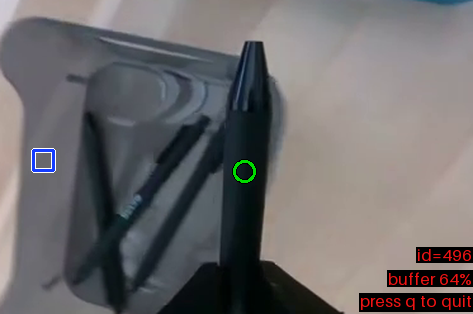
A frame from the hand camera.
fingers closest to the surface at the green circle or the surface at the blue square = surface at the green circle
